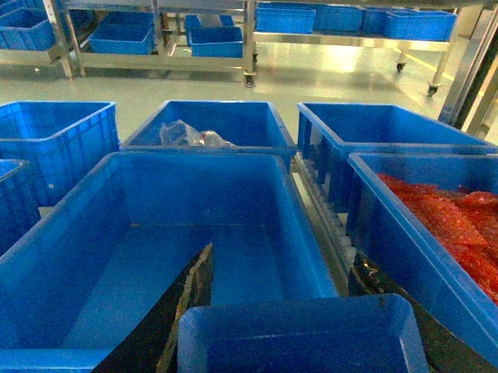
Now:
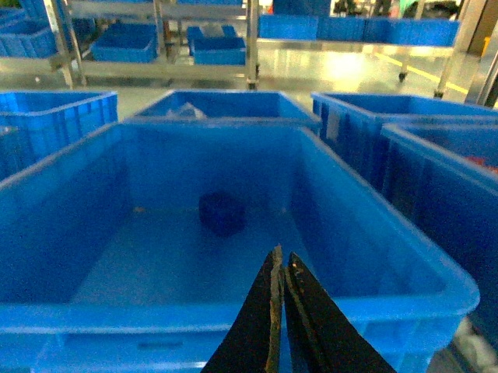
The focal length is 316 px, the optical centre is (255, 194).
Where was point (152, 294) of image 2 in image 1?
[145, 306]
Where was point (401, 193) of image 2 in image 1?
[361, 217]
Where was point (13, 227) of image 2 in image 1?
[36, 267]
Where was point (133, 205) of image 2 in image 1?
[129, 222]
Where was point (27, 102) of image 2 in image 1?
[32, 113]
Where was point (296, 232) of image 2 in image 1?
[269, 249]
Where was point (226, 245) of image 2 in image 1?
hidden
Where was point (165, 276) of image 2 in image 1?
[156, 290]
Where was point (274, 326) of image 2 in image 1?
on the gripper
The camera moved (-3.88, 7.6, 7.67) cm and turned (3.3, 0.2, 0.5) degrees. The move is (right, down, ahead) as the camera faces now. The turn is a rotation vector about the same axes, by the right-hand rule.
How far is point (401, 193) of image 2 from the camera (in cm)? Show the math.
Same point in image 1: (361, 217)
Lens distortion: small
With the camera's turn undone = (361, 217) rotated by (-3.3, -0.2, -0.5) degrees = (361, 234)
Shift in y = 234 - 193 = 41 px
Pixels from centre = 234 - 194 = 40 px
Depth = (focal length * move down - pixels from centre * move ahead) / shift = (316 * 7.6 - 40 * 7.67) / 41 = (2401.6 - 306.8) / 41 = 2094.8 / 41 = 51.1 cm
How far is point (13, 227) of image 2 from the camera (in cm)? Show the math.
Same point in image 1: (36, 267)
Lens distortion: small
With the camera's turn undone = (36, 267) rotated by (-3.3, -0.2, -0.5) degrees = (32, 289)
Shift in y = 289 - 227 = 62 px
Pixels from centre = 289 - 194 = 95 px
Depth = (focal length * move down - pixels from centre * move ahead) / shift = (316 * 7.6 - 95 * 7.67) / 62 = (2401.6 - 728.65) / 62 = 1672.95 / 62 = 27.0 cm
